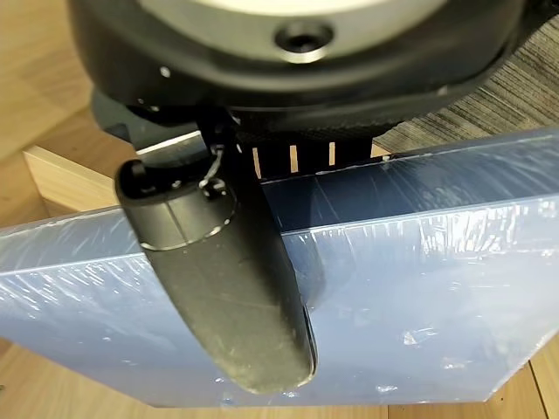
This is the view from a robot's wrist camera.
What's the extra depth of point <409, 353> beyond point <496, 302>?
0.042 meters

What's nearer the camera in this picture, point <396, 209> or point <43, 314>?
point <396, 209>

Would you say point <488, 261> sits under 0.062 meters away from the camera? (yes/no)
no

Point <116, 344> is how far from the camera?
0.147 meters

